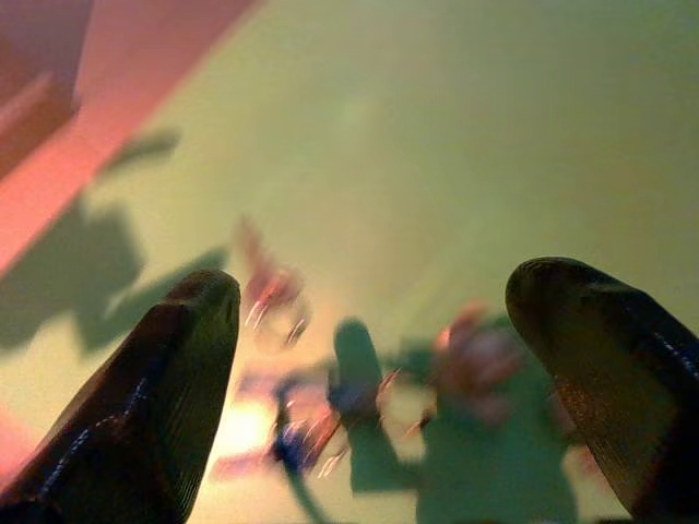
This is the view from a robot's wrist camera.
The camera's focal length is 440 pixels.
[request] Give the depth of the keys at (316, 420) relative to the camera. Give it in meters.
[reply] around 0.199 m
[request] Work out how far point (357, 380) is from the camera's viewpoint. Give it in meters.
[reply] around 0.205 m
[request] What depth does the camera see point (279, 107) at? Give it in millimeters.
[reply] around 259 mm
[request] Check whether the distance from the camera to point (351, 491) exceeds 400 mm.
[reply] no
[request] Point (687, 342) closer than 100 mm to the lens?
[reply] yes
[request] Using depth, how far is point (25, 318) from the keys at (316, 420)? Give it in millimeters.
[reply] around 152 mm
